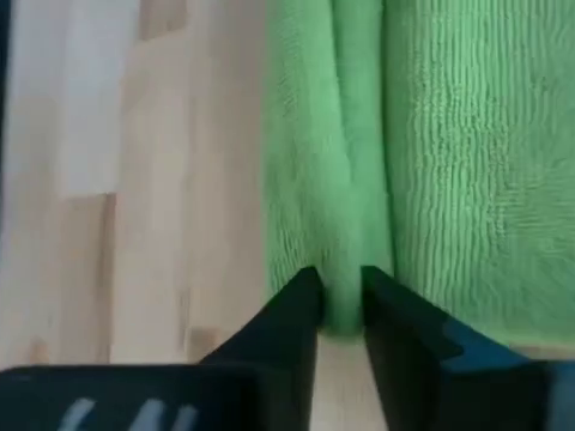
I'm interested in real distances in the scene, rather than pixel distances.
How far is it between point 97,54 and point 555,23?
0.17 m

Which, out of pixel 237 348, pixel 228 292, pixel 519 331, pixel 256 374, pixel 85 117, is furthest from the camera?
pixel 85 117

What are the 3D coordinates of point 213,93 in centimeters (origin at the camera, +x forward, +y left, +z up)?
(14.3, 2.7, 4.5)

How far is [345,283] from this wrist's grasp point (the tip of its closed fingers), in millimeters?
8

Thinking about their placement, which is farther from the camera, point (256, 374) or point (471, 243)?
point (471, 243)

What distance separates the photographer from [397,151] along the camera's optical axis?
0.347 ft

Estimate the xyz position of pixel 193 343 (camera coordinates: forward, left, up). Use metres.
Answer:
(0.141, 0.034, -0.046)

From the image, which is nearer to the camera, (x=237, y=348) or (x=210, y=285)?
(x=237, y=348)

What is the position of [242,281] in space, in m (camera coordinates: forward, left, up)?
(0.132, 0.015, -0.023)

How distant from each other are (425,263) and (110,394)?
8.3 centimetres

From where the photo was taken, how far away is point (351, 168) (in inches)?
4.23

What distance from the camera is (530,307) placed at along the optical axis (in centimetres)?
9.2

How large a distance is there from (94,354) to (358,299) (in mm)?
124

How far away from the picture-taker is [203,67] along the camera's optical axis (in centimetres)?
14.6

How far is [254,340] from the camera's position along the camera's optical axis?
65mm

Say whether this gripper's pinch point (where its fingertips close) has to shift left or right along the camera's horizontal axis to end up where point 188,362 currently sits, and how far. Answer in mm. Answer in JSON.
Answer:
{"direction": "left", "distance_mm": 50}

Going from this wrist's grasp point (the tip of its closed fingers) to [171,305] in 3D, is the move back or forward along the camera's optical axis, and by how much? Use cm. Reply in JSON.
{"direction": "forward", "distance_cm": 3.8}

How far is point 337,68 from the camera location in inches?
4.45

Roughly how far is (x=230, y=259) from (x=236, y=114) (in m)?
0.05

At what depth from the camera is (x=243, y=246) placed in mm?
133

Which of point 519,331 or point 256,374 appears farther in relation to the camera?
point 519,331

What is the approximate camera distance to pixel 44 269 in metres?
0.18

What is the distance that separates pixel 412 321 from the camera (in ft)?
0.23

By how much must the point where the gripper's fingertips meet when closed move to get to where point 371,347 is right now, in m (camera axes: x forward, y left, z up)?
(-0.018, -0.006, -0.012)

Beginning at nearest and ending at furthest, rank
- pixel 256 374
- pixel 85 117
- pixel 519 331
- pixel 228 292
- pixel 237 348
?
pixel 256 374
pixel 237 348
pixel 519 331
pixel 228 292
pixel 85 117

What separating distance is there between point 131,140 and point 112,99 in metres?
0.02

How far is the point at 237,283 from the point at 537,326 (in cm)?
8.8
